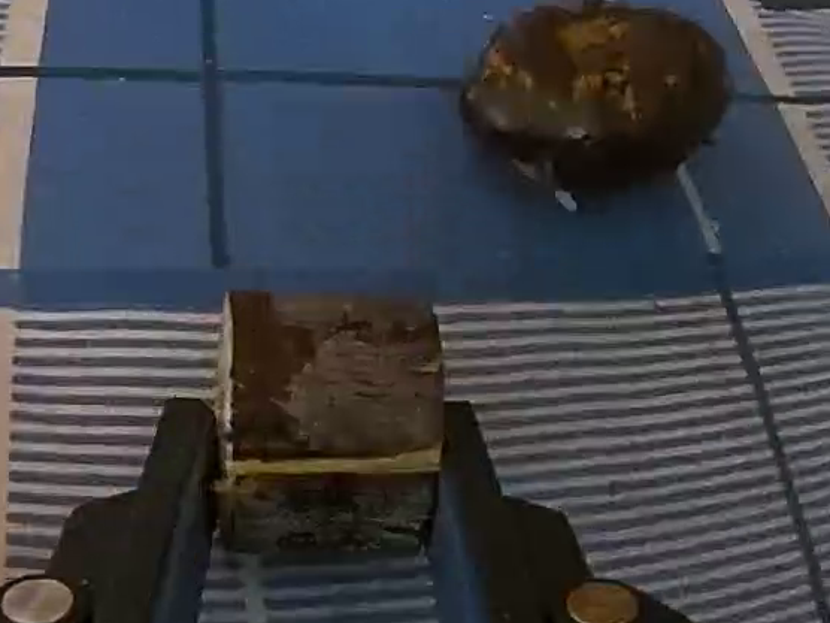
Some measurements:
Q: Quick one: is the dark round fruit at (597,93) under 26 mm wide? True or false?
A: False.
